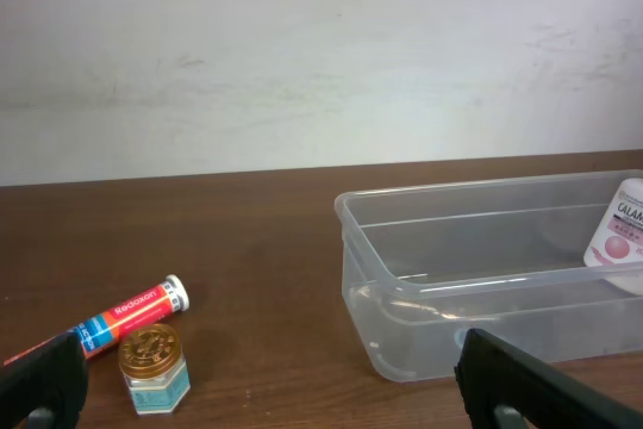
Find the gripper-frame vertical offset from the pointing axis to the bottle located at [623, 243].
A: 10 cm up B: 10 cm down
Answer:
B
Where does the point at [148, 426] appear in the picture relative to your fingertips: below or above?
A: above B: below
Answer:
B
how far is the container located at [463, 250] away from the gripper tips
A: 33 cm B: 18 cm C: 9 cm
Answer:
A
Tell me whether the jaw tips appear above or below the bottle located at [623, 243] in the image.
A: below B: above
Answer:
A
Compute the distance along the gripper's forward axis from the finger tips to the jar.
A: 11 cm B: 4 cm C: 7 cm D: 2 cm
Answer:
A
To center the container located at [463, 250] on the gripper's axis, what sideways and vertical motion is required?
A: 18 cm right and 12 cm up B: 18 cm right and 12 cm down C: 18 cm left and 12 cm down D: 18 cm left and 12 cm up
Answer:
B
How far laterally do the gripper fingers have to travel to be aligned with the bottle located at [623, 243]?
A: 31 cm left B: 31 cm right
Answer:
B
